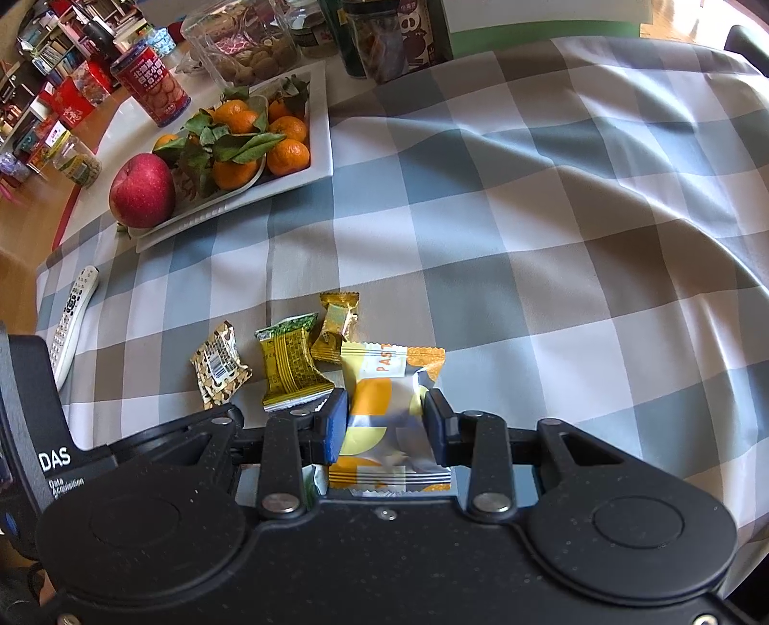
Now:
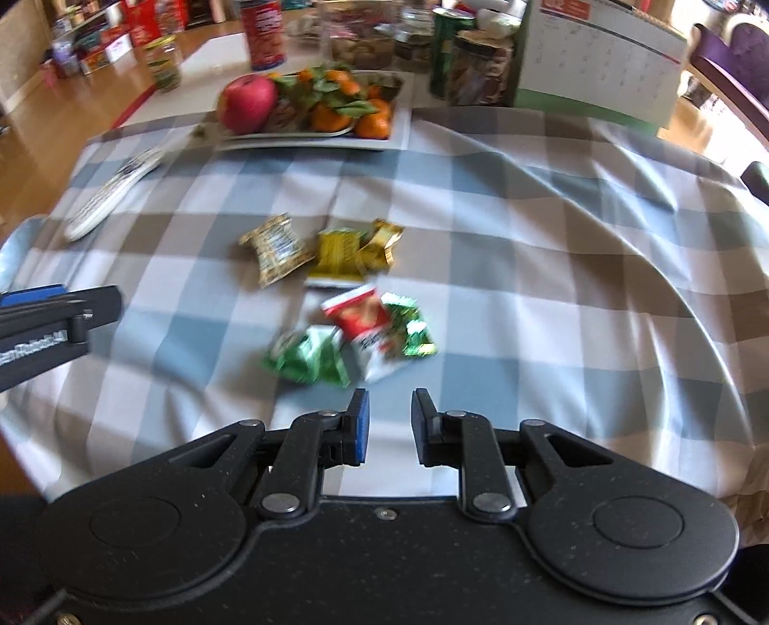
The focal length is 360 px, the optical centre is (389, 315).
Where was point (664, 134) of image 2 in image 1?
[648, 31]
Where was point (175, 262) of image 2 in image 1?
[142, 403]
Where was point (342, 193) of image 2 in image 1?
[278, 261]
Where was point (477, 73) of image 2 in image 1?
[389, 35]
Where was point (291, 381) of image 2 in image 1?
hidden
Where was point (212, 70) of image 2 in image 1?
[128, 140]
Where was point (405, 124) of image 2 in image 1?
[326, 136]
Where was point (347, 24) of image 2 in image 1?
[241, 31]
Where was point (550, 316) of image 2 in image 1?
[580, 350]
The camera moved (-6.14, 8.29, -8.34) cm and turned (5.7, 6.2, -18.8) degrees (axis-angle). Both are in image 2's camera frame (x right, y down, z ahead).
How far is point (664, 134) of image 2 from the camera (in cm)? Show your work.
Match in image 1: (648, 31)
Lens distortion: too large to triangulate
Estimated depth ≈ 37.5 cm
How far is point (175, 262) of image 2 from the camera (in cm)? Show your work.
Match in image 1: (142, 403)
Lens distortion: too large to triangulate
Estimated depth ≈ 33.5 cm
